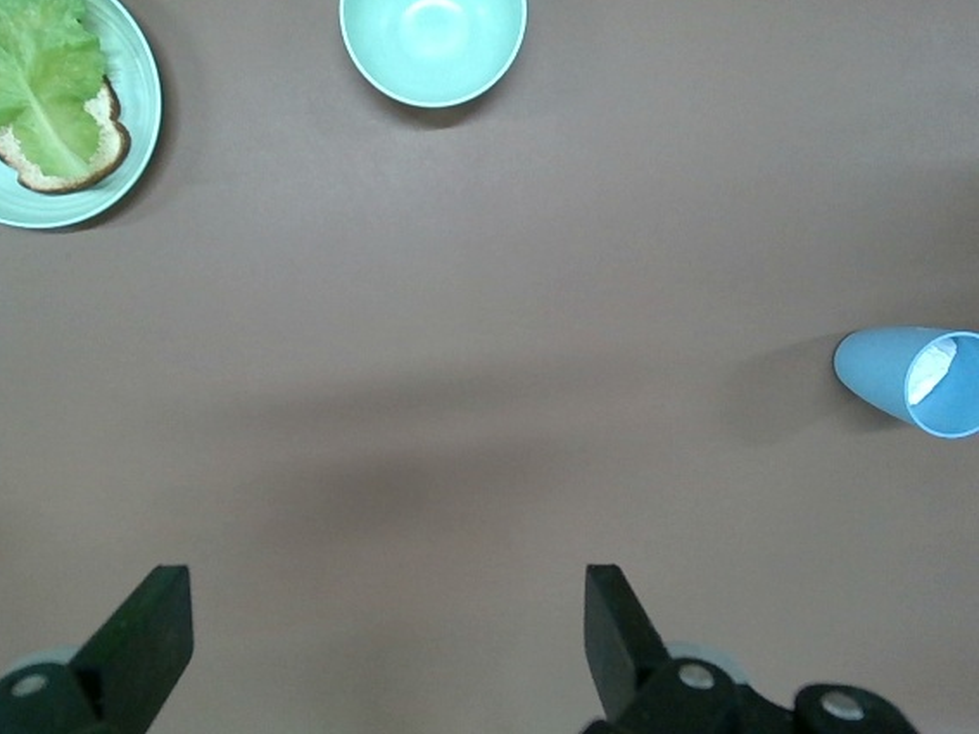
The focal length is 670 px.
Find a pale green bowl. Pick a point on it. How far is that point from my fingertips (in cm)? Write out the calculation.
Where the fingertips would meet: pixel (389, 580), depth ≈ 16.4 cm
Pale green bowl: pixel (432, 7), depth ≈ 52.1 cm
Forward = object depth - fingertip depth = 52.1 - 16.4 = 35.7 cm
Right of the fingertips ≈ 1.1 cm
Down from the fingertips ≈ -31.2 cm
Straight-line distance = sqrt(forward^2 + right^2 + down^2) = sqrt(35.7^2 + 1.1^2 + (-31.2)^2) = 47.4 cm
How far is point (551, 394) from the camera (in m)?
0.578
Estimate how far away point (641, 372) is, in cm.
57.8
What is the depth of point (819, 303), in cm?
57.5
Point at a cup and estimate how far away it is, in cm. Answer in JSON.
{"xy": [941, 396], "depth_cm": 52.9}
